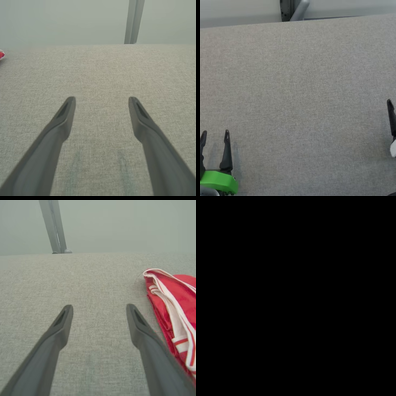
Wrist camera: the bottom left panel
Question: Is the gap between the camera and the point at [37, 365] smaller than 10 cm?
Answer: yep

Question: If you stretched a string from the point at [12, 351] straight to the point at [87, 377], how long would it be? No need to be exact.
Answer: 10 cm

Question: How far off is the point at [163, 298] from whoever took this picture? No need to be exact.
Answer: 18 cm

